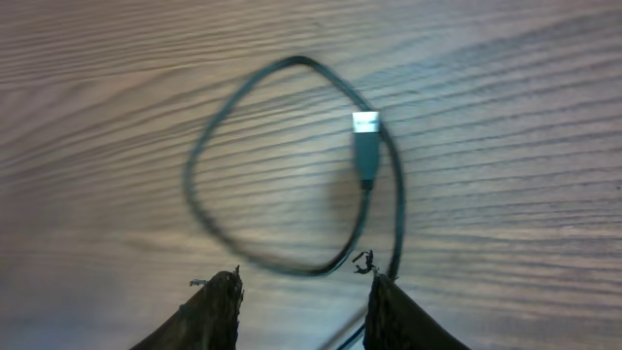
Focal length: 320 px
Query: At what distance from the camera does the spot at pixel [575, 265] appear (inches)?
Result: 7 inches
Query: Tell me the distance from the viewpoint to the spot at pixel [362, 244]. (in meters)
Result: 0.21 meters
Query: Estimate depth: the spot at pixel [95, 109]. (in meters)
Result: 0.25 meters
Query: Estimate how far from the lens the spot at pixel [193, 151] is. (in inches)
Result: 9 inches
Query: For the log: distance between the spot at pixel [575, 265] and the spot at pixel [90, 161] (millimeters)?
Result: 342 millimeters
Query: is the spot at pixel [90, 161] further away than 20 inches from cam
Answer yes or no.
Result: no
